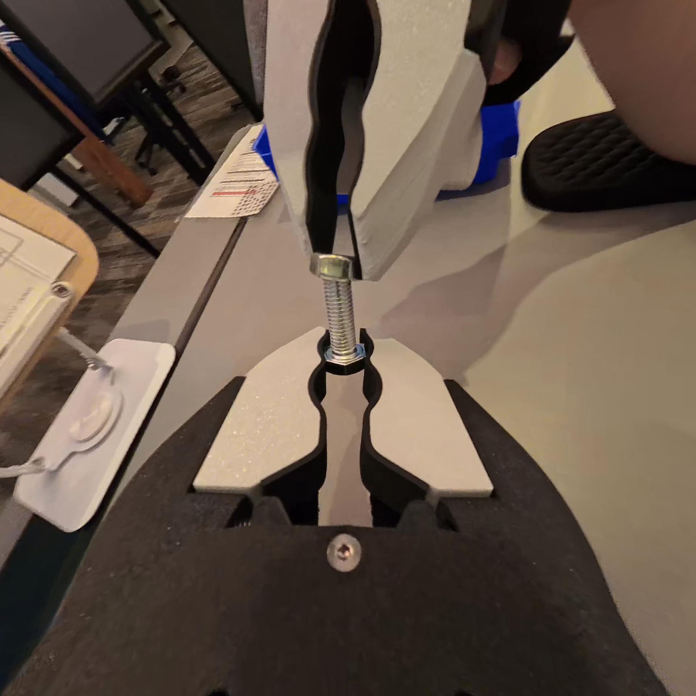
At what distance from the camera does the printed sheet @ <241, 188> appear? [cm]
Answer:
Relative to the camera, the printed sheet @ <241, 188> sits at a depth of 53.7 cm.
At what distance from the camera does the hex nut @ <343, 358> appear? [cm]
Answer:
Relative to the camera, the hex nut @ <343, 358> sits at a depth of 10.8 cm.
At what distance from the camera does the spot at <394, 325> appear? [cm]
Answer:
Relative to the camera, the spot at <394, 325> sits at a depth of 29.6 cm.
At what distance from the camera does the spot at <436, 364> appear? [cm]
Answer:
Relative to the camera, the spot at <436, 364> sits at a depth of 26.3 cm.
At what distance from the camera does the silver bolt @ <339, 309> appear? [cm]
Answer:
Relative to the camera, the silver bolt @ <339, 309> sits at a depth of 10.2 cm.
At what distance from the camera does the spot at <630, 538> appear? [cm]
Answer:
Relative to the camera, the spot at <630, 538> sits at a depth of 17.3 cm.
